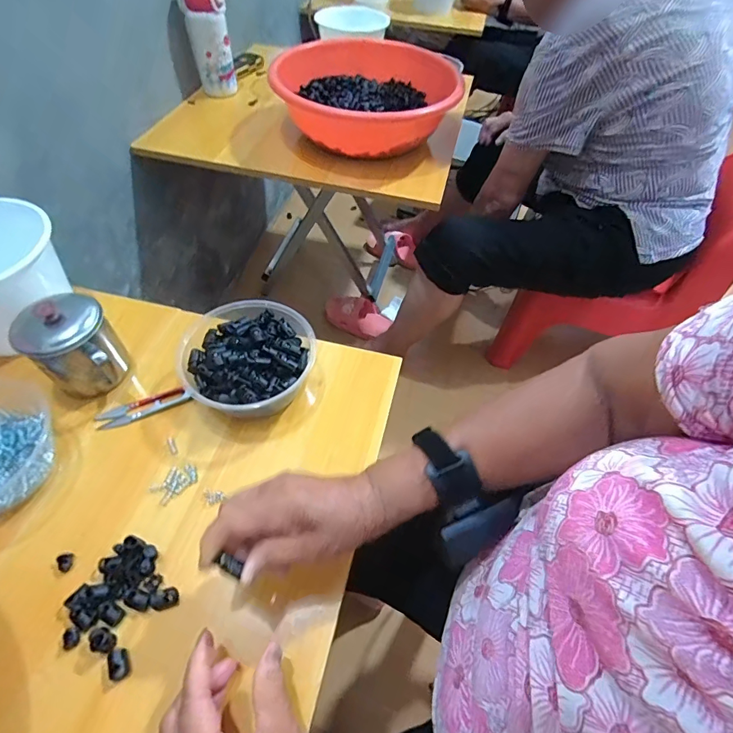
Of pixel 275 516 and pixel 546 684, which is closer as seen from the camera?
pixel 546 684

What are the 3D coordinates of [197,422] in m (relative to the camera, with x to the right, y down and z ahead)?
(-0.183, 0.060, 0.459)

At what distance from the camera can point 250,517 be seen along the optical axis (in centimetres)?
30.0

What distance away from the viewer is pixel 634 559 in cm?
18.7

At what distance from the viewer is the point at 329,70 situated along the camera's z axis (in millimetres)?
864

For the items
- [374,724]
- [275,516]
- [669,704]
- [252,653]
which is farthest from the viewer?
[374,724]

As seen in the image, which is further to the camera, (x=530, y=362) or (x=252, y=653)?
(x=530, y=362)

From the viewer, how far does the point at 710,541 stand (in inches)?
6.54

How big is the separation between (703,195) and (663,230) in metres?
0.092

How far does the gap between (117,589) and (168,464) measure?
116mm

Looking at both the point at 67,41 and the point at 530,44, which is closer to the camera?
the point at 67,41

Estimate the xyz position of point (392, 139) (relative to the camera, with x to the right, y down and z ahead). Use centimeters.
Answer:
(4.4, -39.4, 73.8)

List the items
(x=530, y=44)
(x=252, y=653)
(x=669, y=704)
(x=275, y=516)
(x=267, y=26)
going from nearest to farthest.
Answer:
1. (x=669, y=704)
2. (x=275, y=516)
3. (x=252, y=653)
4. (x=267, y=26)
5. (x=530, y=44)

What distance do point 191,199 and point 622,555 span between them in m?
1.235

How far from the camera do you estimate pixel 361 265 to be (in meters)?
1.407

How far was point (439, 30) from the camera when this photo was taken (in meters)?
1.321

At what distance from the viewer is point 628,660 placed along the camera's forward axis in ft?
0.589

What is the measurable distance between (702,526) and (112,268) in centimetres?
98.7

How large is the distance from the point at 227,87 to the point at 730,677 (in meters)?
1.185

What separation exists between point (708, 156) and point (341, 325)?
0.874 metres

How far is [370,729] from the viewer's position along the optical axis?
0.673 meters

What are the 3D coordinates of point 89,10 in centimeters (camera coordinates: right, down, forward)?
(-67.9, -87.0, 103.8)

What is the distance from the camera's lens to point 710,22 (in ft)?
2.060
